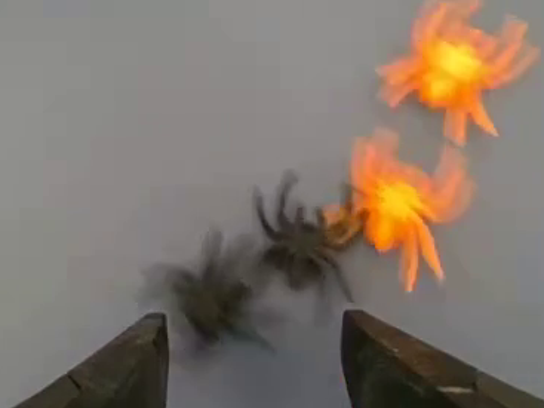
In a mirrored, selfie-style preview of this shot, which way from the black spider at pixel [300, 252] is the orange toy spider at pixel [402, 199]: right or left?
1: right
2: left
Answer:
2
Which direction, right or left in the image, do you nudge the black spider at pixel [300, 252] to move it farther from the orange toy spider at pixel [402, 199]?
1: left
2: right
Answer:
1
